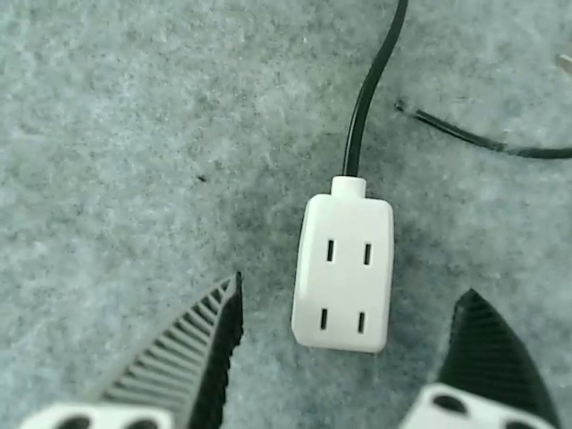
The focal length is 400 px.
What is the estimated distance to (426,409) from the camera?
72mm

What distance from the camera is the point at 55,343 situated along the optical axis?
0.146 meters

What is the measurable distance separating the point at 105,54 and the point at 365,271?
0.123m

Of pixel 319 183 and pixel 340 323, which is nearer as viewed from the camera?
pixel 340 323

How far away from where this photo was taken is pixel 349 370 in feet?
0.482

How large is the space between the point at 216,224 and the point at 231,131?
0.115 ft

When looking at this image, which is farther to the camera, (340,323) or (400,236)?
(400,236)

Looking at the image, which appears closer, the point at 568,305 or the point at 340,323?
the point at 340,323

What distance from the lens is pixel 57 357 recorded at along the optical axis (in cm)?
14.6

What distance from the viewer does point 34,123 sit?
150 mm

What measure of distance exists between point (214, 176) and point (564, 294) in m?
0.136

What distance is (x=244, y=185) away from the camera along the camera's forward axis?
150mm

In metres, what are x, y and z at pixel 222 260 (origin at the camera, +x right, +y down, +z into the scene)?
(-0.023, 0.017, 0.148)

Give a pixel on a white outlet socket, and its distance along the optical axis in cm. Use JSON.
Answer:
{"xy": [344, 273], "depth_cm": 12.2}

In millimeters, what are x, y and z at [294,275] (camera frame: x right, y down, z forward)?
(4, 22, 148)

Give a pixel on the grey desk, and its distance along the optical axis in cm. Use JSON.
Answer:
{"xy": [117, 134], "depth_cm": 15.1}

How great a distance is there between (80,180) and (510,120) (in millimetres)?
161

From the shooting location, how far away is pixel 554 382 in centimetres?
14.7

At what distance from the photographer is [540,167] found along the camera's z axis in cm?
15.1
